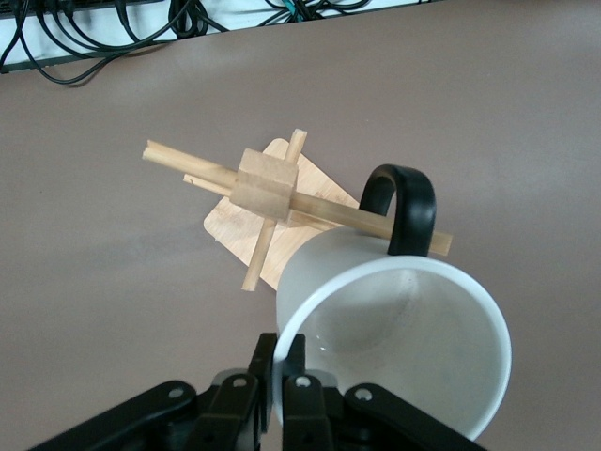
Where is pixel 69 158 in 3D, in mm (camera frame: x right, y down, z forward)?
(-320, -98, 495)

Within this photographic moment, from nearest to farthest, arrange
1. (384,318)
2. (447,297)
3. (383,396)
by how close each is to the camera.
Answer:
1. (383,396)
2. (447,297)
3. (384,318)

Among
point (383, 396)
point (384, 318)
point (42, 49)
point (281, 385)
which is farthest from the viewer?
point (42, 49)

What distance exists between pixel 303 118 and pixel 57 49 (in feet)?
1.14

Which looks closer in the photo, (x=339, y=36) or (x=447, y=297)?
(x=447, y=297)

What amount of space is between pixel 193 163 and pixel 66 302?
0.43m

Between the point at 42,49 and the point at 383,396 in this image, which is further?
the point at 42,49

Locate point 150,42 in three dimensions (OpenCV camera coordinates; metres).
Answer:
(-0.210, -0.257, 0.496)

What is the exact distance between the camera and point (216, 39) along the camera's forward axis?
501mm

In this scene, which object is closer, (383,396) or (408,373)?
(383,396)

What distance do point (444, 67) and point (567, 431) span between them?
537 millimetres

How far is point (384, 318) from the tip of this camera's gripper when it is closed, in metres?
0.08

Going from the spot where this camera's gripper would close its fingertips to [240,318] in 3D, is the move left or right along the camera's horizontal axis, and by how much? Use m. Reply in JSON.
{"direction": "left", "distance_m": 0.075}

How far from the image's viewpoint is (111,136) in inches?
19.53

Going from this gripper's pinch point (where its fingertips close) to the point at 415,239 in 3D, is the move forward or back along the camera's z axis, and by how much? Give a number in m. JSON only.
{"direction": "back", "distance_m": 0.031}

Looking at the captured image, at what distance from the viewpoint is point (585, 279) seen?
1.666 feet

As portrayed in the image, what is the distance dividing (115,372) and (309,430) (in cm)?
50.0

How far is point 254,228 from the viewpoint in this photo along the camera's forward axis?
0.49 meters

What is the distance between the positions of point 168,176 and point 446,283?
423mm

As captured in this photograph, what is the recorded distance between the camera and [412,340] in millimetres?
205

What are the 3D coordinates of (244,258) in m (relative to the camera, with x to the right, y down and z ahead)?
(-0.079, 0.039, 0.489)

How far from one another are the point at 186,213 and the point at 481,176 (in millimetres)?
412

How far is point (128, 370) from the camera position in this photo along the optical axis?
492 millimetres

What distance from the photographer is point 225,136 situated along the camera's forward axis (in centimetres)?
49.9

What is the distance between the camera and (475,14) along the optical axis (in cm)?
51.0

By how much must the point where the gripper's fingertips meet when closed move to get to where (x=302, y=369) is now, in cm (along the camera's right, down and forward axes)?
(1.0, -1.2, -3.4)

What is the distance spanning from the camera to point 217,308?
49.6 centimetres
